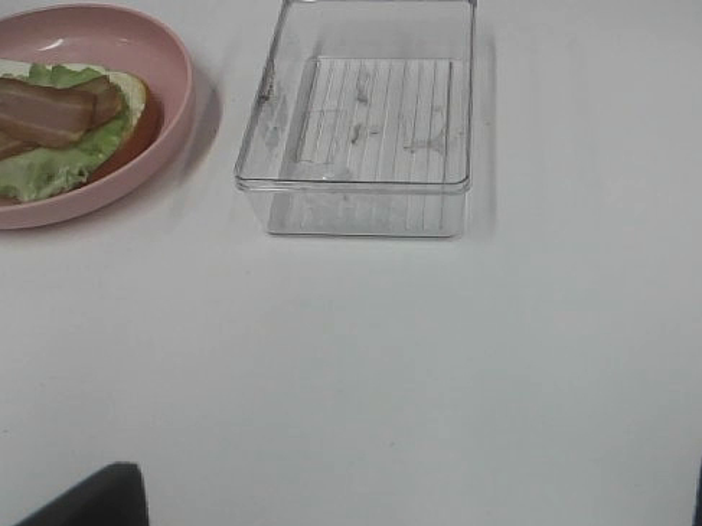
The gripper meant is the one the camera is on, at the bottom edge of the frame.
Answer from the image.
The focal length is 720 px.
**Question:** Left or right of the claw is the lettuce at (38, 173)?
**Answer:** left

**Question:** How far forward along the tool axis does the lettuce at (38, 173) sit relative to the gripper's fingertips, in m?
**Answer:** ~0.345 m

